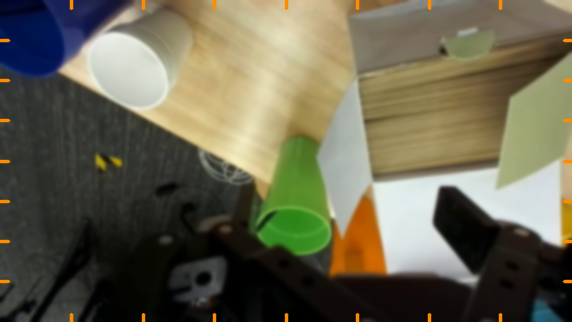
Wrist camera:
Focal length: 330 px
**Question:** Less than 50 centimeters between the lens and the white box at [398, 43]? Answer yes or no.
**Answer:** Yes.

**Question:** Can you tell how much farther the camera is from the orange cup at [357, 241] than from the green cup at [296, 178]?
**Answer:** 7.4 centimeters.

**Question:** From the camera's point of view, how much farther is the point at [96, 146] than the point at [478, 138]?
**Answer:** 154.0 centimeters.

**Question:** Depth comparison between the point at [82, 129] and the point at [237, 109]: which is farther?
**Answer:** The point at [82, 129].

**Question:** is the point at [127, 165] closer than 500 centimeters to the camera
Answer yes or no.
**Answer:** Yes.

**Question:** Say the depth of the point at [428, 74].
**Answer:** 25.0 centimeters.

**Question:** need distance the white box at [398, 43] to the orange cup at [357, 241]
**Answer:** 29.3 centimeters.

